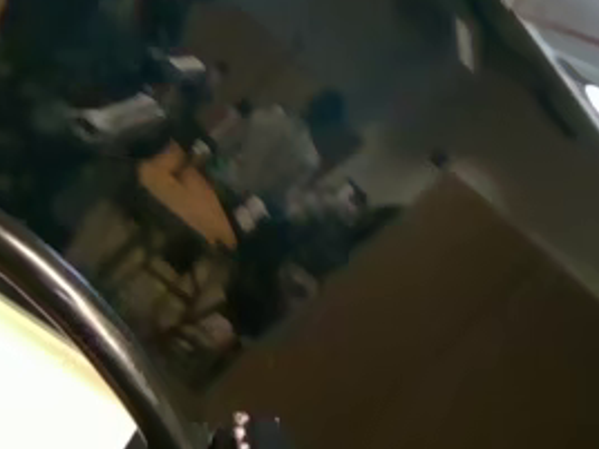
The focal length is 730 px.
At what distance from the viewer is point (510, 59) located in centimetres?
69.4

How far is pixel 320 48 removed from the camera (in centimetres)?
67.5

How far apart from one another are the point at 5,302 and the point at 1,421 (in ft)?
0.331

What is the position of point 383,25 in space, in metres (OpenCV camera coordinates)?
(0.075, -0.183, 0.674)

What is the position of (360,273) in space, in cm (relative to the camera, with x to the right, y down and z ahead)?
(6.0, 5.0, 75.9)

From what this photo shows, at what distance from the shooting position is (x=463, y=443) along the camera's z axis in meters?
0.860

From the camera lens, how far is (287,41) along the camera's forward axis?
66.9cm

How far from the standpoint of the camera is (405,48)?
68.4cm

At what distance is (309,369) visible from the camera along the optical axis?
2.557ft

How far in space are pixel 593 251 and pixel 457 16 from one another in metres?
0.299

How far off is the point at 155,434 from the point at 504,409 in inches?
32.91

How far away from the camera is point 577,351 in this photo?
0.850m

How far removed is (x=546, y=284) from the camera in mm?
810

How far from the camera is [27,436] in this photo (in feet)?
1.876

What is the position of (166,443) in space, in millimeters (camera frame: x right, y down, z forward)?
(-14, 23, 77)

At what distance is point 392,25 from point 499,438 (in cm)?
49.0
